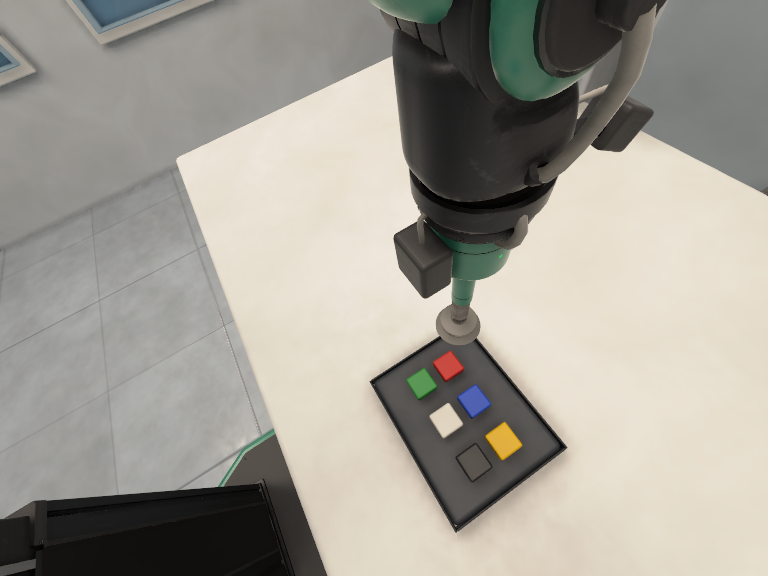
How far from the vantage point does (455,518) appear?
1.342 ft

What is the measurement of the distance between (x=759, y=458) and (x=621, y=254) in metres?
0.334

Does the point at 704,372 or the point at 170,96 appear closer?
the point at 704,372

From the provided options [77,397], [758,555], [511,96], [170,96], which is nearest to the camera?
[511,96]

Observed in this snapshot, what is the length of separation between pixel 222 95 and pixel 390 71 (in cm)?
173.9

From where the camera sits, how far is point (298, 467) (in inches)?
19.08

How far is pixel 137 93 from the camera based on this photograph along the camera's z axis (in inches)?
76.43

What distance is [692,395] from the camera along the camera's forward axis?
457mm

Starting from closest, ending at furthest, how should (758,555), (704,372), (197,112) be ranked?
1. (758,555)
2. (704,372)
3. (197,112)

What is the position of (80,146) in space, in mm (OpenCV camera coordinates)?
(-1899, -885, 1982)

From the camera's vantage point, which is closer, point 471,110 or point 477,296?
point 471,110

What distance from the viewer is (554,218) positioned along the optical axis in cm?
64.2

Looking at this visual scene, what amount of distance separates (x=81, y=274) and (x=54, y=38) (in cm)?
124.8

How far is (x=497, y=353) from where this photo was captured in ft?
1.725

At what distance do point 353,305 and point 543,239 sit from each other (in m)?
0.394

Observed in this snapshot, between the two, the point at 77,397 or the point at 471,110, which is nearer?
the point at 471,110

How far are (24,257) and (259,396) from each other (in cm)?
206.8

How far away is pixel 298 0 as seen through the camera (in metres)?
2.019

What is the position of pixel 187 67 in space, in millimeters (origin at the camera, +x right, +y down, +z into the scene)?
(-1225, -1374, 1974)

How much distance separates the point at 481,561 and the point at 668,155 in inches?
33.23

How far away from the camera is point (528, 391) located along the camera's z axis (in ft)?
1.609

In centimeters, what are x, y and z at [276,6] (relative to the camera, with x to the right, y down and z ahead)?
(-67.3, -176.4, 198.4)

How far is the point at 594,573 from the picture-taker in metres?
0.381
